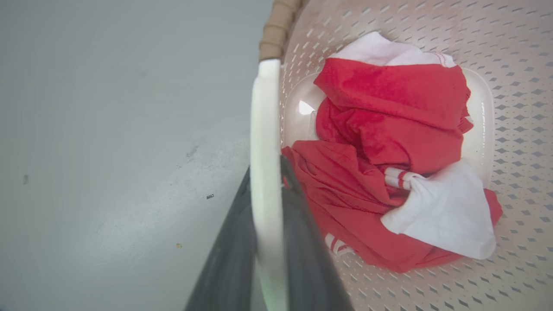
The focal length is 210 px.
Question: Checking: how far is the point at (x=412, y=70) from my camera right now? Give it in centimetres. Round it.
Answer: approx. 19 centimetres

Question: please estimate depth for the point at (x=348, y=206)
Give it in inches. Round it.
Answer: approx. 8 inches

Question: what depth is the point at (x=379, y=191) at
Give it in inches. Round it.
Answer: approx. 7 inches

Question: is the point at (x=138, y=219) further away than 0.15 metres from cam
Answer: yep

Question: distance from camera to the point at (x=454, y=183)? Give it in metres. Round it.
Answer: approx. 0.19 metres

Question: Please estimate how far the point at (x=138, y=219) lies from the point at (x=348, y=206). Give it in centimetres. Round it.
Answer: approx. 23 centimetres

